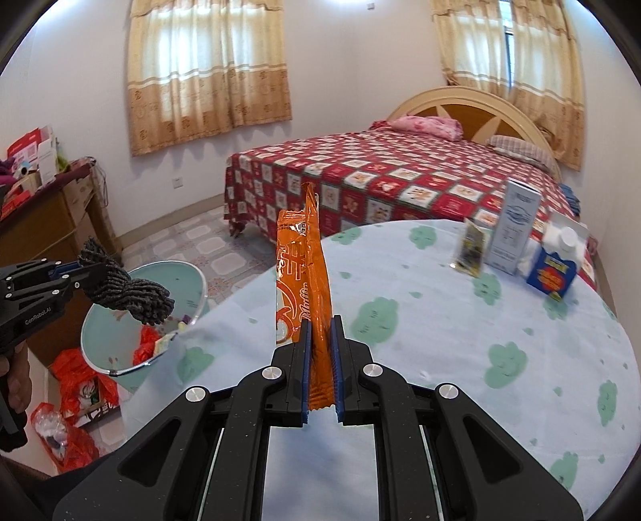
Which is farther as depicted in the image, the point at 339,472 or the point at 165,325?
the point at 165,325

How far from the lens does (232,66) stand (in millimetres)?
1505

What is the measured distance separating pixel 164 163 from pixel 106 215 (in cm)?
64.6

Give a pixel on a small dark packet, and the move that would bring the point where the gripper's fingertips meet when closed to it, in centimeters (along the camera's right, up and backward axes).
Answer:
(469,251), offset (22.2, 5.4, -18.6)

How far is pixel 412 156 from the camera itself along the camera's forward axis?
0.978 metres

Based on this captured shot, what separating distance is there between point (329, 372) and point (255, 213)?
4.110 ft

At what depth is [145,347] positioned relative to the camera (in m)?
0.336

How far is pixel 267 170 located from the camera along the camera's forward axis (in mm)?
1002

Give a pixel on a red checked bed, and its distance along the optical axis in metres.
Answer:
(381, 176), 0.662 metres

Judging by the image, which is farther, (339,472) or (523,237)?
(523,237)

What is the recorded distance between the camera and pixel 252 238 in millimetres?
1623

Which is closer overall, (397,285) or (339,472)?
(339,472)

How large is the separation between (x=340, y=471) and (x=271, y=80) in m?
2.573

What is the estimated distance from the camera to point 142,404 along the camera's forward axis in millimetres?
161

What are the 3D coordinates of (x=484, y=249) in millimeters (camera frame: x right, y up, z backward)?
(258, 21, -320)

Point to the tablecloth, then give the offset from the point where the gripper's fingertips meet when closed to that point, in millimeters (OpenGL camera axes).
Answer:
[441, 361], offset (113, -54, -66)

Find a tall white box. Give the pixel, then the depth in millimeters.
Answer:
(515, 227), 256 millimeters

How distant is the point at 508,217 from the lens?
25.9cm

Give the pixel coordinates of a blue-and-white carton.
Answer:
(555,261)

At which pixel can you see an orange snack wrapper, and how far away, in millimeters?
(305, 265), 147 millimeters

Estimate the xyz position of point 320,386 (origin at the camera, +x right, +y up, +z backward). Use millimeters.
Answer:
(1, -56, -103)

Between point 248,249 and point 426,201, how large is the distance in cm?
118.6

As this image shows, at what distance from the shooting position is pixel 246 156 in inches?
44.14
